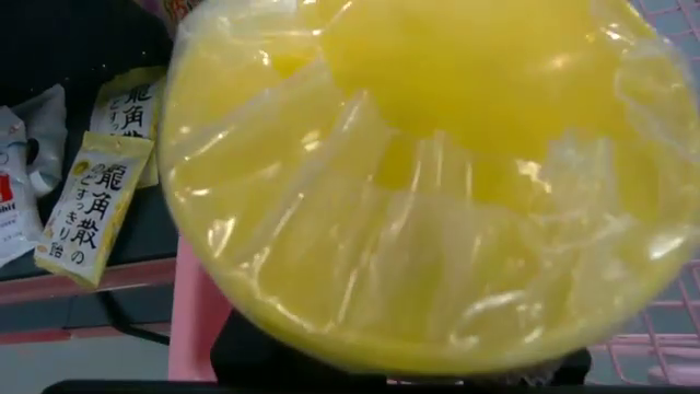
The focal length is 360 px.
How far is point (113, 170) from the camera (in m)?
0.456
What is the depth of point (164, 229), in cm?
43.0
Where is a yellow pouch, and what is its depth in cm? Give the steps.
Location: (73, 247)
Edges: (63, 275), (118, 136)
Size in the image = sqrt((118 - 63)^2 + (275 - 136)^2) = 149 px
True size ≈ 18.6 cm
Distance = focal length * true size / size in the image = 360 * 18.6 / 149 = 44.9 cm
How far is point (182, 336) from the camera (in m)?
0.138
